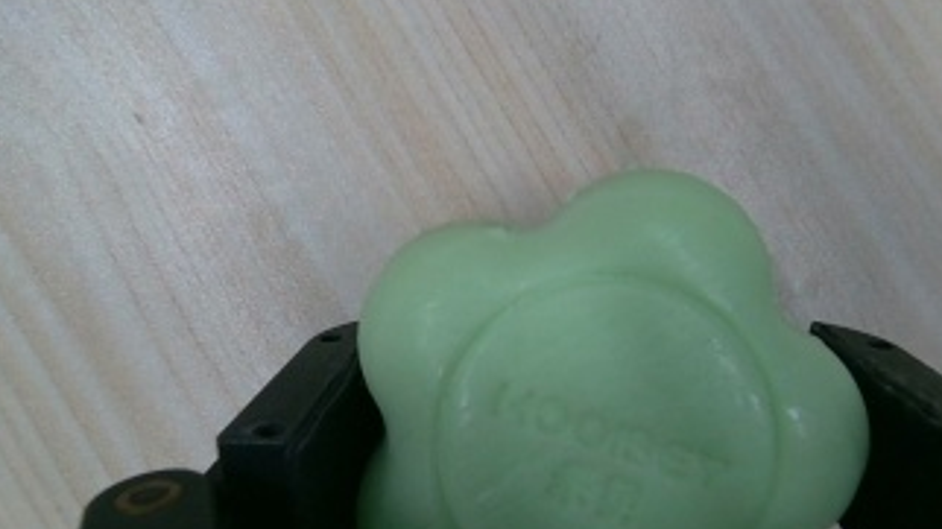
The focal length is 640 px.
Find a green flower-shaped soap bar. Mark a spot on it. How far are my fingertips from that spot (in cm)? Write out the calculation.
Where the fingertips would meet: at (581, 349), depth ≈ 11.2 cm
Green flower-shaped soap bar: at (624, 448), depth ≈ 6.5 cm
Ahead = object depth - fingertip depth = 6.5 - 11.2 = -4.7 cm
Right of the fingertips ≈ 0.1 cm
Down from the fingertips ≈ 0.7 cm
Total distance = √(ahead² + right² + down²) = √((-4.7)² + 0.1² + 0.7²) = 4.8 cm
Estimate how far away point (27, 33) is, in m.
0.102
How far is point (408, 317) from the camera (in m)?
0.068
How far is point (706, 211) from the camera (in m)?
0.070
